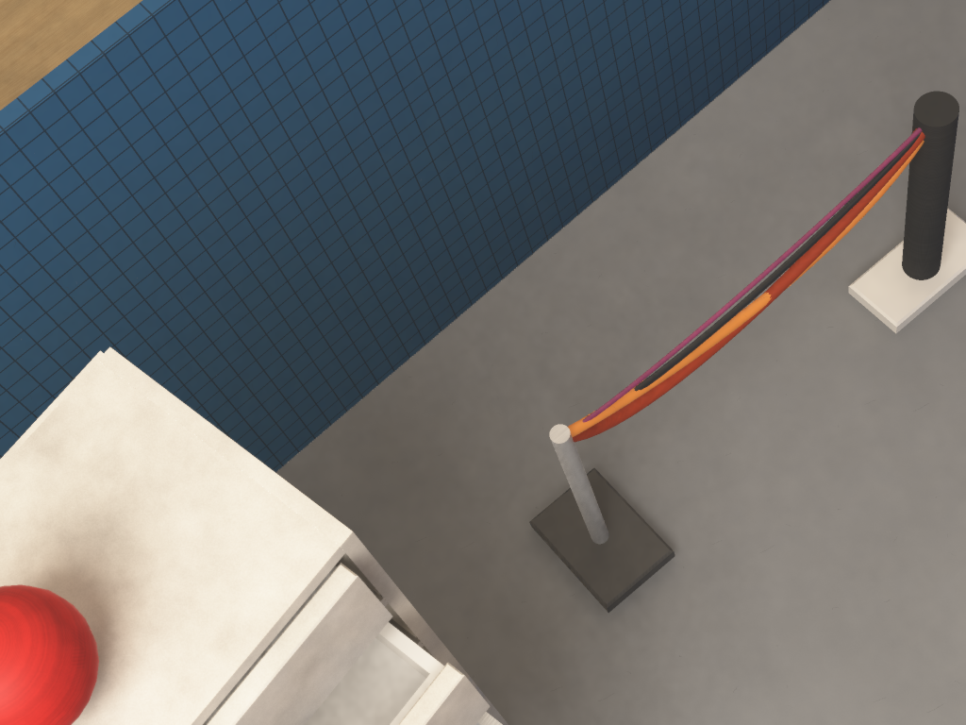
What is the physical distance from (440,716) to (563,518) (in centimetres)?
37.5

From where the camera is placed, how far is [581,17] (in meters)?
1.532

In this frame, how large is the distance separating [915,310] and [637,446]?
0.797ft

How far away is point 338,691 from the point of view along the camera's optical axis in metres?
0.875

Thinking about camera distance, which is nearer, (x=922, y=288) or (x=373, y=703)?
(x=373, y=703)

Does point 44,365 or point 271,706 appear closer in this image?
point 271,706

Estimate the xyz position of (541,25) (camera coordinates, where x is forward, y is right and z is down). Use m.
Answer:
(1.496, 0.059, -0.337)

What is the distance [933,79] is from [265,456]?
820mm

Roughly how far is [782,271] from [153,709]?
1.726 ft

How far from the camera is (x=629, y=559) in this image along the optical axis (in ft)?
3.710

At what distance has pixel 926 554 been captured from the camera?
3.612ft

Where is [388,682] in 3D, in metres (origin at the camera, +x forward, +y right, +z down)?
(0.871, -0.055, 0.186)

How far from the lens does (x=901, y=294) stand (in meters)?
1.183

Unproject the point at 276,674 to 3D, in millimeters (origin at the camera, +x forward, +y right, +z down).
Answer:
(729, -101, 152)

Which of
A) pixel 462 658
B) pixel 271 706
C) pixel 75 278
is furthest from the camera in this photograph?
pixel 75 278

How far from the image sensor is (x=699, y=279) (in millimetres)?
1243

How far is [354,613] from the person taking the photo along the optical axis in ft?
2.501

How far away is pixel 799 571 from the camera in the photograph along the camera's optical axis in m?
1.115

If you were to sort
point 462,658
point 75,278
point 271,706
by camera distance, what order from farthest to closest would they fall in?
point 75,278 → point 462,658 → point 271,706

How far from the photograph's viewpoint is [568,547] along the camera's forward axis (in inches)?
45.09

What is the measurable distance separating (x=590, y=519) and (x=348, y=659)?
0.346m

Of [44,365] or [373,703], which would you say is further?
[44,365]

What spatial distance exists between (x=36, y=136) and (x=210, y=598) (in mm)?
556
